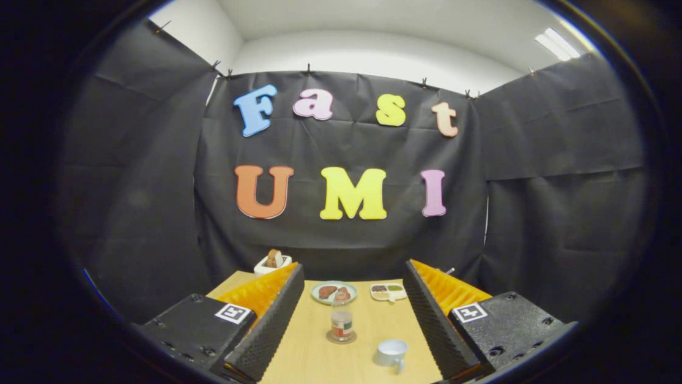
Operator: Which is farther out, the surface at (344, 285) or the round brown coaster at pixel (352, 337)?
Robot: the surface at (344, 285)
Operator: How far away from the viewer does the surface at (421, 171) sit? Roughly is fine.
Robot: approx. 1068mm
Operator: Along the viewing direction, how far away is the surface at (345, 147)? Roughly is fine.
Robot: approx. 1047mm
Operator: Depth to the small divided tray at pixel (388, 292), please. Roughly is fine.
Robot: approx. 763mm
